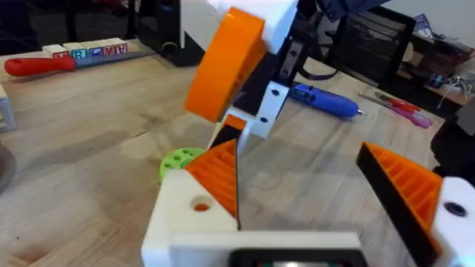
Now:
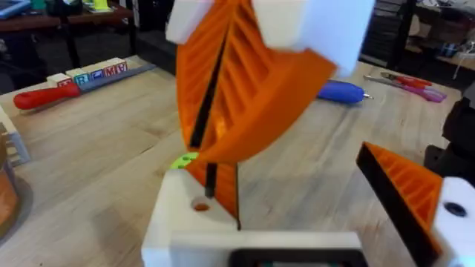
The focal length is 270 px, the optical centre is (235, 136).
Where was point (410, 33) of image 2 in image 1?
[404, 59]
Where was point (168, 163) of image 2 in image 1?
[162, 151]
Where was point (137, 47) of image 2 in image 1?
[138, 31]
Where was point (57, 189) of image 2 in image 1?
[42, 162]
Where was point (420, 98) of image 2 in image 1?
[408, 121]
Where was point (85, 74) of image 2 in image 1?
[83, 49]
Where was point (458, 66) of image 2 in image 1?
[443, 97]
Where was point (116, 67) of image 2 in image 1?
[116, 47]
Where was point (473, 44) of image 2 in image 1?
[458, 78]
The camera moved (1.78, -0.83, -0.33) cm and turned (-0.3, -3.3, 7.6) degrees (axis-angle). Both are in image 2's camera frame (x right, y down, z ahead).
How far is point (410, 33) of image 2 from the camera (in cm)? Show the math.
Same point in image 1: (404, 59)
Lens distortion: small
Without the rotation = (404, 59) rotated by (0.3, 3.3, -7.6) degrees = (414, 31)
Disparity in x = 414 - 410 = 4 px, too small to triangulate
Depth ~ 161.2 cm
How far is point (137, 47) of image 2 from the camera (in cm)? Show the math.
Same point in image 1: (138, 31)
Lens distortion: small
Without the rotation = (138, 31) rotated by (0.3, 3.3, -7.6) degrees = (142, 44)
Disparity in x = 142 - 137 = 5 px, too small to triangulate
Depth ~ 68.9 cm
